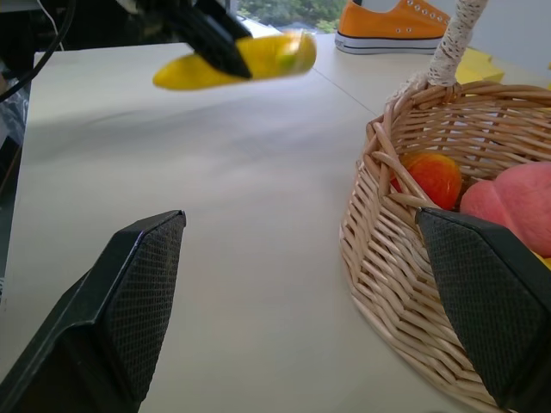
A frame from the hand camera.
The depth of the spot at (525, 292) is 0.06 m.
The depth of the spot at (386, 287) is 0.19 m.
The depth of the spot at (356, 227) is 0.21 m.
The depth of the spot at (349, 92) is 0.48 m.
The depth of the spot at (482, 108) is 0.26 m.
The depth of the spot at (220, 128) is 0.37 m.
